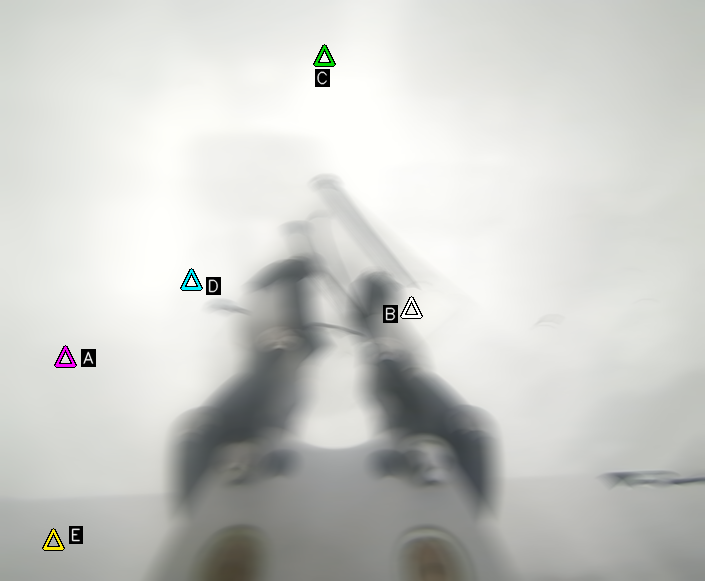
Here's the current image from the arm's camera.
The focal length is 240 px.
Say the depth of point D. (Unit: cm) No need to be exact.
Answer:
16 cm
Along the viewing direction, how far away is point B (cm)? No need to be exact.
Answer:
18 cm
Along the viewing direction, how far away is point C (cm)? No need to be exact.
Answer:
12 cm
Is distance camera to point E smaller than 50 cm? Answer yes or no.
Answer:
Yes
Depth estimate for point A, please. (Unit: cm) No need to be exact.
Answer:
17 cm
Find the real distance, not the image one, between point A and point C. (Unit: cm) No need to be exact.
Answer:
25 cm
